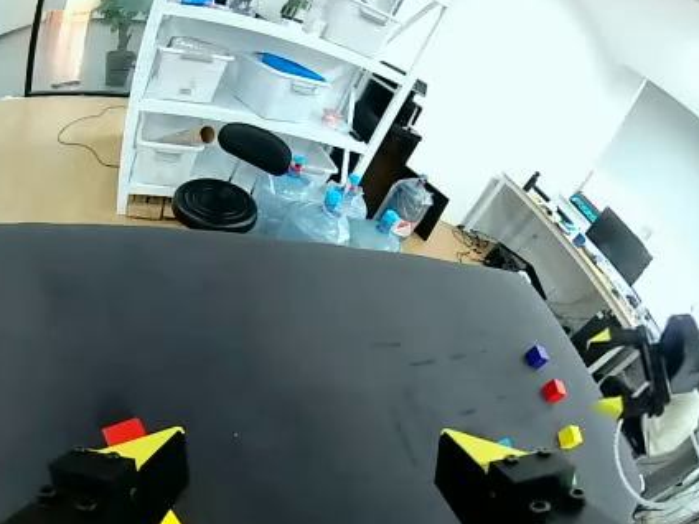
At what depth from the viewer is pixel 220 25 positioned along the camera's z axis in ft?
4.18

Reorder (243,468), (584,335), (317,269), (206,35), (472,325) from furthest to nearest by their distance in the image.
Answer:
(584,335)
(206,35)
(472,325)
(317,269)
(243,468)

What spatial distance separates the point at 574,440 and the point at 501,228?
9.588 feet

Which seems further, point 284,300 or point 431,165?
point 431,165

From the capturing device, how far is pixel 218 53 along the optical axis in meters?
1.10

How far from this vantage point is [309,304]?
41.2cm

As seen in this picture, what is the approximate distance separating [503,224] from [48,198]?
11.227ft

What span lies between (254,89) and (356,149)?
0.57 meters

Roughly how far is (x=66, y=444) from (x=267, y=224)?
1277 mm

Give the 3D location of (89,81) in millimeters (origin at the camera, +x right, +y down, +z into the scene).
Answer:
(-2136, -1678, 2072)

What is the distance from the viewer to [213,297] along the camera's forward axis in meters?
0.35

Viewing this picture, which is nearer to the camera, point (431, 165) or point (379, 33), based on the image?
point (379, 33)

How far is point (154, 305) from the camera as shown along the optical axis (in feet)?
1.00

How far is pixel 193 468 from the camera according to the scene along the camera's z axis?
0.21 metres

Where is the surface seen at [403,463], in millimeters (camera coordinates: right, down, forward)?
(59, 200, 304)

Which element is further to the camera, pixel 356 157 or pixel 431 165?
pixel 431 165

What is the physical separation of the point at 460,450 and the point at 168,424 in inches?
9.41

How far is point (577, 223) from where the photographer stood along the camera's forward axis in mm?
2639

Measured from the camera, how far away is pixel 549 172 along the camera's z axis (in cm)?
275.6

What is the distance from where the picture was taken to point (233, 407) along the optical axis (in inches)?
10.59

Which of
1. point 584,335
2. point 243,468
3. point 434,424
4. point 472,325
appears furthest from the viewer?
point 584,335

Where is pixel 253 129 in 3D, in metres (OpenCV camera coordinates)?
(-0.335, -0.491, 1.165)

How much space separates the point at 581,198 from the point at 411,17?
7.699ft
